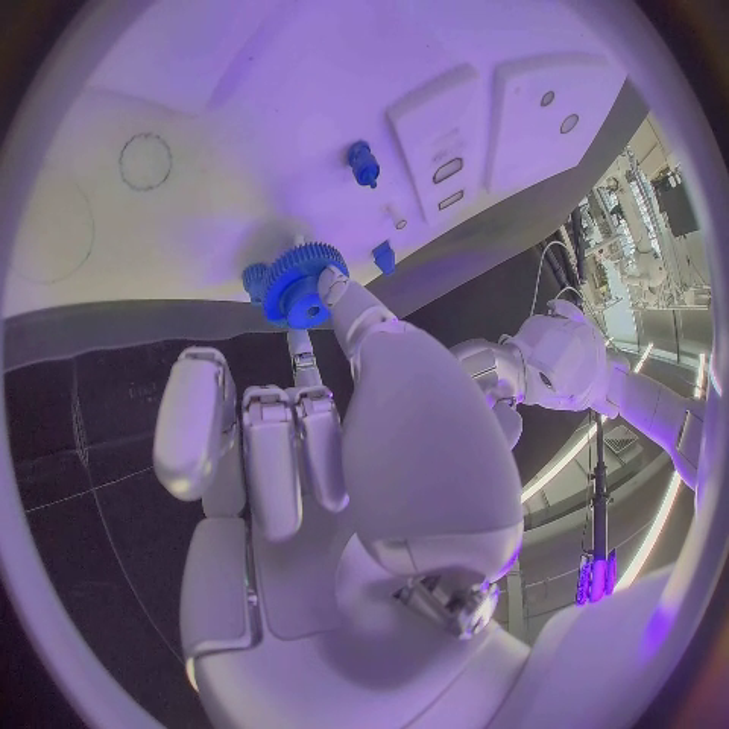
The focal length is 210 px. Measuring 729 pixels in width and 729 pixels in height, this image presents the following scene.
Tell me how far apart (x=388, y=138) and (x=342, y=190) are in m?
0.039

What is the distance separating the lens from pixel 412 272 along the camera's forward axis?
12.18 inches

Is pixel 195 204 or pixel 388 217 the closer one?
pixel 195 204

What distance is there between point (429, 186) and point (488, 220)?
0.164 meters

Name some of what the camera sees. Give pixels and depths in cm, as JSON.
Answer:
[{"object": "small blue peg", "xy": [362, 161], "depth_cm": 8.8}]

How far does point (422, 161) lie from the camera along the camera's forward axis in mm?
102

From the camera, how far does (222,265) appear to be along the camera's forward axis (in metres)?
0.121

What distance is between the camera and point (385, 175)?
0.114 meters

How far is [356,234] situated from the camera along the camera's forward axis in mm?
165

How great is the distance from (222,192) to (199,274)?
6.2 centimetres

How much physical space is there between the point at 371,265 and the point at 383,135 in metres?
0.146

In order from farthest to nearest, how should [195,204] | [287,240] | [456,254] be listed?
[456,254], [287,240], [195,204]

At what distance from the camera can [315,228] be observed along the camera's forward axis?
13.7 cm

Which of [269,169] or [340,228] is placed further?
[340,228]

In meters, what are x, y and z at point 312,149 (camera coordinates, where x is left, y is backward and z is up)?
(0.023, -0.080, 0.086)

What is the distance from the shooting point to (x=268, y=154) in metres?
0.072

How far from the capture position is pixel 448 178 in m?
0.121

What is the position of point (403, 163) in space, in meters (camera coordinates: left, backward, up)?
(-0.029, -0.107, 0.104)
